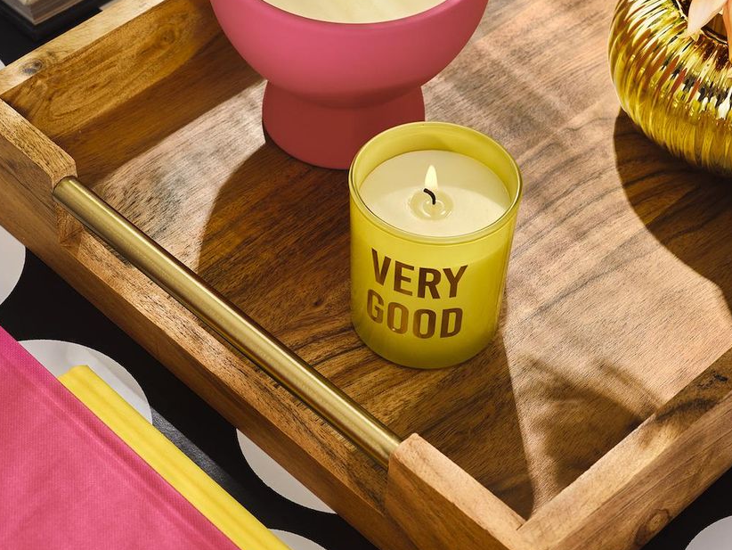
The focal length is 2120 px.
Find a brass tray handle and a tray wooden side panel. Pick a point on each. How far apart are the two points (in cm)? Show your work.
Brass tray handle: pixel (227, 320), depth ≈ 81.1 cm
Tray wooden side panel: pixel (221, 369), depth ≈ 81.4 cm
Offset in the image plane ≈ 1.9 cm
Depth offset = 81.4 − 81.1 = 0.3 cm
Total distance = √(offset in the image plane² + depth offset²) = √(1.9² + 0.3²) = 1.9 cm
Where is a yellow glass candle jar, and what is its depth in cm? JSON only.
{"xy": [430, 242], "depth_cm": 78.7}
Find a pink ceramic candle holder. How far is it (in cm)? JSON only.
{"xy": [334, 54], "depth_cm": 83.5}
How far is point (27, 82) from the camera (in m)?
0.888
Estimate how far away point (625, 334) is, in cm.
85.6
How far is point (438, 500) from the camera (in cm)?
75.6
